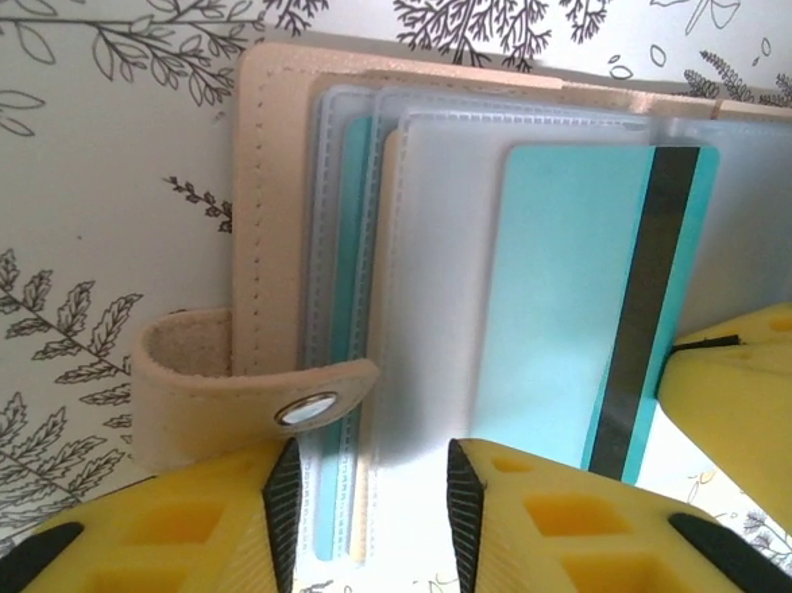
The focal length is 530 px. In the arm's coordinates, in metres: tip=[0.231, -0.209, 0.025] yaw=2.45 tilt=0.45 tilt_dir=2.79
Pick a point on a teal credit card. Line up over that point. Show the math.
Teal credit card: at (563, 310)
Going straight down, the gripper lands at: (367, 452)
Offset right in the picture ≈ 0.044 m
Offset up in the picture ≈ 0.021 m
Picture right, in the arm's axes = (cos(yaw), sin(yaw)) = (cos(2.45), sin(2.45)) = (-0.770, 0.638)
Picture up, in the arm's axes = (-sin(yaw), cos(yaw)) = (-0.638, -0.770)
Move = offset right × picture right + offset up × picture up = 0.044 × (-0.770, 0.638) + 0.021 × (-0.638, -0.770) = (-0.047, 0.012) m
Target = tip + move = (0.231, -0.209) + (-0.047, 0.012) = (0.184, -0.197) m
Length of the move = √((-0.047)² + 0.012²) = 0.049 m
Lined up before moving (within 0.02 m)? 0.049 ≥ 0.02, so no
